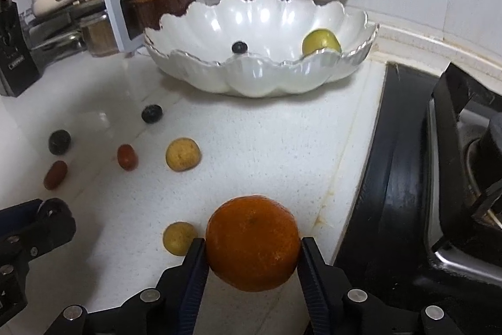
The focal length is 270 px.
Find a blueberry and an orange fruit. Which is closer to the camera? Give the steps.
Blueberry: at (152, 114), depth ≈ 25.7 cm
Orange fruit: at (252, 236), depth ≈ 10.4 cm
Comparison: 10.4 < 25.7
Answer: orange fruit
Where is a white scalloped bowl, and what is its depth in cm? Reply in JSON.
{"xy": [271, 40], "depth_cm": 37.6}
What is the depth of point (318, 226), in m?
0.171
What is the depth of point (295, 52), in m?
0.339
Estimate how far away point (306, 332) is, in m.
0.121
